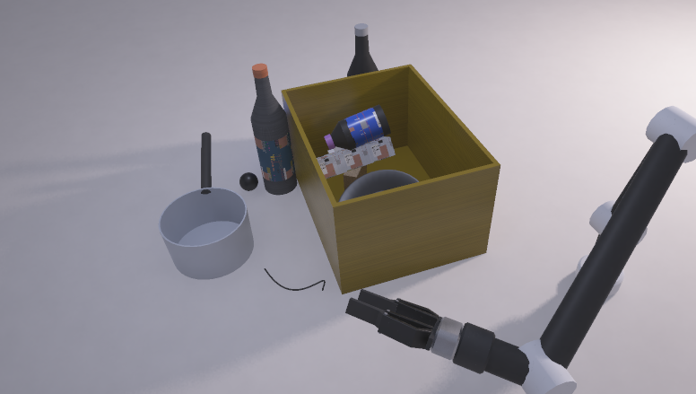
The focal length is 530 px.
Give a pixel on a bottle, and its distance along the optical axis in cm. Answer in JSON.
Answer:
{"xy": [272, 136], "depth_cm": 112.0}

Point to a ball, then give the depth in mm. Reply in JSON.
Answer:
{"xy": [248, 181], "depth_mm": 1213}

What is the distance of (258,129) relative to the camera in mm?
1113

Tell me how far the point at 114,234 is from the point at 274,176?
0.365m

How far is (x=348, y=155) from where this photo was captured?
1.084 meters

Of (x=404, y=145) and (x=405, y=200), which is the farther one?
(x=404, y=145)

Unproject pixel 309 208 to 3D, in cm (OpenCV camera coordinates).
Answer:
(-8.2, 2.5, 115.7)

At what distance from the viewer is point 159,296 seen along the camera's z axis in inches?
40.13

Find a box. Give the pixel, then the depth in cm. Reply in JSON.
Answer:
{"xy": [355, 157], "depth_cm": 108.7}

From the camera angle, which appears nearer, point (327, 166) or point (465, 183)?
point (465, 183)

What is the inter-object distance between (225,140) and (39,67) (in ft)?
2.786

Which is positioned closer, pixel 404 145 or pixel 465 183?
pixel 465 183

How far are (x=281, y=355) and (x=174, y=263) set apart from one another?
31.1cm

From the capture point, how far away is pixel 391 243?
0.949 meters

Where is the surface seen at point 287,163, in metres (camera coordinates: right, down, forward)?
(-0.134, -0.073, 1.181)

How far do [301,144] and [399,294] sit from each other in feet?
1.118

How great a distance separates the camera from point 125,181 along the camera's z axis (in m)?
1.296

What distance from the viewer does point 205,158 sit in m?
1.160

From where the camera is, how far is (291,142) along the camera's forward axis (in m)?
1.197

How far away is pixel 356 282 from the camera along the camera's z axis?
987 mm
